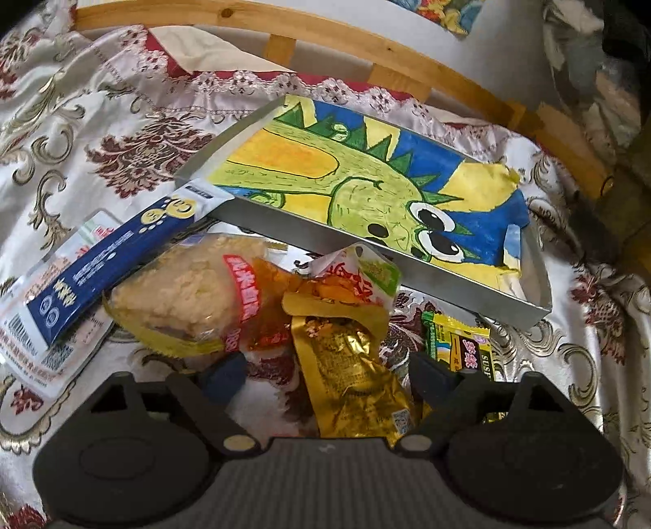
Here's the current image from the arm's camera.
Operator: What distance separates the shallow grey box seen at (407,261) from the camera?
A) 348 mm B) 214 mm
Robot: B) 214 mm
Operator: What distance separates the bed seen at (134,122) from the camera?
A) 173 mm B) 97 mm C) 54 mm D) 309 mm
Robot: D) 309 mm
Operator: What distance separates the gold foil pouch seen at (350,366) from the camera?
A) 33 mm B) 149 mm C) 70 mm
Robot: B) 149 mm
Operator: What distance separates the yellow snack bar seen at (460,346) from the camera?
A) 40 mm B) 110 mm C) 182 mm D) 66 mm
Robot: C) 182 mm
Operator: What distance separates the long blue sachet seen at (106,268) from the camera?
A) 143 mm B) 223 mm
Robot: A) 143 mm
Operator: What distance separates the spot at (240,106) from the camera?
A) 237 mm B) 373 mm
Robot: B) 373 mm
